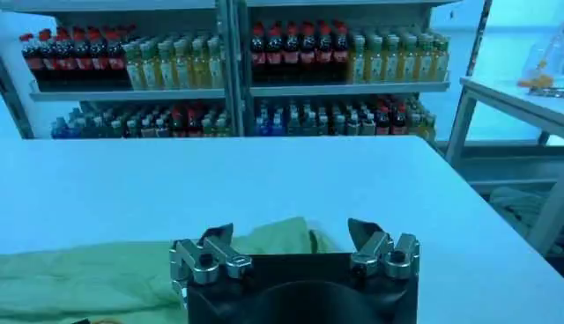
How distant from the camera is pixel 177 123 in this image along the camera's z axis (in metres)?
1.38
